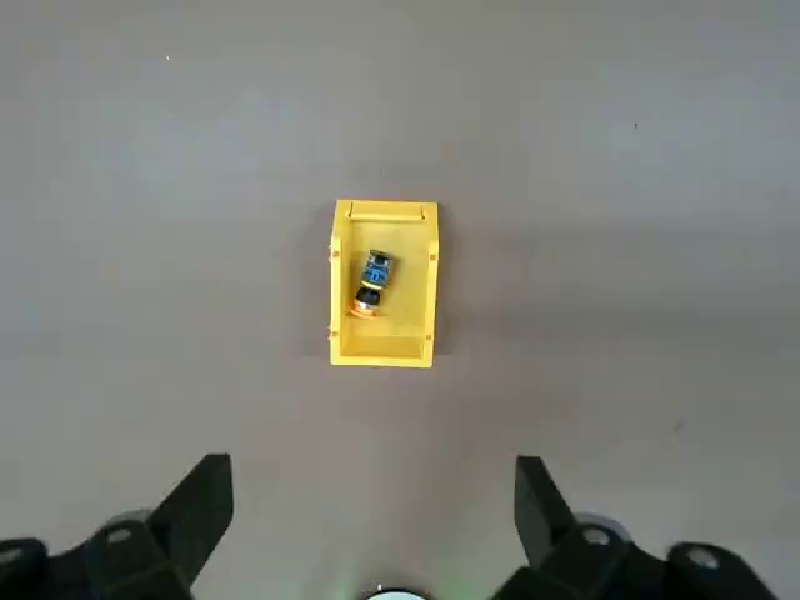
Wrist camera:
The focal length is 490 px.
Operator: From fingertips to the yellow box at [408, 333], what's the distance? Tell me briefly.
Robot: The straight-line distance between the gripper tips and the yellow box at [408, 333] is 44.8 centimeters.
